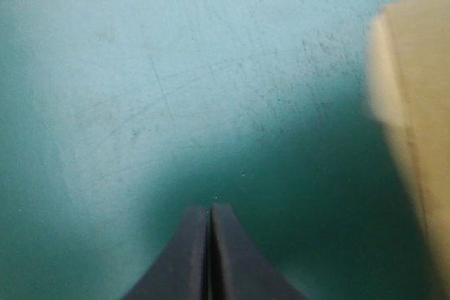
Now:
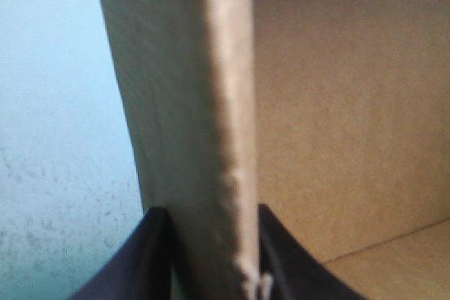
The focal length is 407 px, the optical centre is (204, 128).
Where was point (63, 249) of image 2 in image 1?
[347, 56]
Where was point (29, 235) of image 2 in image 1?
[321, 45]
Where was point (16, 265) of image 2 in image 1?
[319, 67]
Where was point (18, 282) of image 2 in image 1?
[324, 79]
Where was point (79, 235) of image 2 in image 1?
[354, 45]
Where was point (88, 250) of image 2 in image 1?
[363, 57]
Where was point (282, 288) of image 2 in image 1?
on the gripper
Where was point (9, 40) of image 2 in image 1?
out of view
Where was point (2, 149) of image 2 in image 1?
out of view
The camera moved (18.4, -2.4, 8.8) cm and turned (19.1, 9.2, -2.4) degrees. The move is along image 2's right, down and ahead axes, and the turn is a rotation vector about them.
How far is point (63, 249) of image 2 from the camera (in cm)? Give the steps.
Match in image 1: (347, 56)
Lens distortion: small
Corrected for the turn = (347, 56) rotated by (-19.1, -9.2, 2.4) degrees = (276, 198)
Disparity in x = 276 − 63 = 213 px
Pixels from centre = 276 − 204 = 72 px
Depth = (focal length × move right − pixels from centre × move ahead) / disparity = (407 × 18.4 − 72 × 8.8) / 213 = (7488.8 − 633.6) / 213 = 6855.2 / 213 = 32.2 cm
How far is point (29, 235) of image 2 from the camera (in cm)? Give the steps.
Match in image 1: (321, 45)
Lens distortion: small
Corrected for the turn = (321, 45) rotated by (-19.1, -9.2, 2.4) degrees = (252, 186)
Disparity in x = 252 − 29 = 223 px
Pixels from centre = 252 − 204 = 48 px
Depth = (focal length × move right − pixels from centre × move ahead) / disparity = (407 × 18.4 − 48 × 8.8) / 223 = (7488.8 − 422.4) / 223 = 7066.4 / 223 = 31.7 cm
